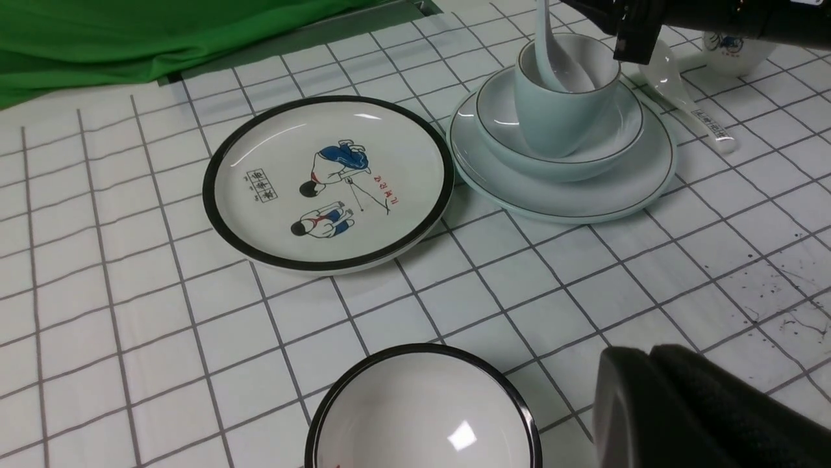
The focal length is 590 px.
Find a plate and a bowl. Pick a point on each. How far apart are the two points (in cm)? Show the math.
Plate: pixel (327, 187), depth ~ 46.2 cm
Bowl: pixel (422, 410), depth ~ 32.7 cm
Gap in the image plane ~ 15.5 cm
Depth gap = 46.2 - 32.7 = 13.5 cm
Total distance = sqrt(gap in the image plane**2 + depth gap**2) = sqrt(15.5**2 + 13.5**2) = 20.6 cm
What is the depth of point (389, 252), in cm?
39.7
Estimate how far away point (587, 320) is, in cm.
39.0
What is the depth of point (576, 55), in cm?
44.5
